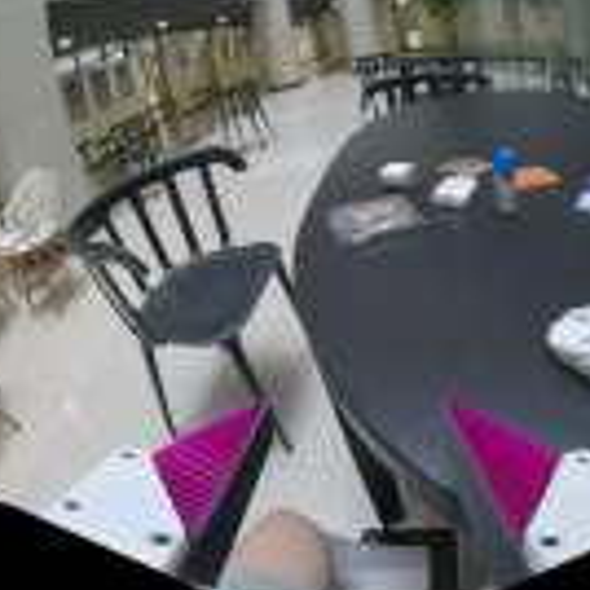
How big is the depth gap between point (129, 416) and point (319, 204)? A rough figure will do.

865 mm

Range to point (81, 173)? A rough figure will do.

3205 mm

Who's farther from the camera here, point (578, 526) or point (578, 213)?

Point (578, 213)

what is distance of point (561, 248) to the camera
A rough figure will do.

351 mm

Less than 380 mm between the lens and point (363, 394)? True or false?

True

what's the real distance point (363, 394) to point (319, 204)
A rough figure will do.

374 mm

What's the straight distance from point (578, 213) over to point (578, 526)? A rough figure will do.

477 mm

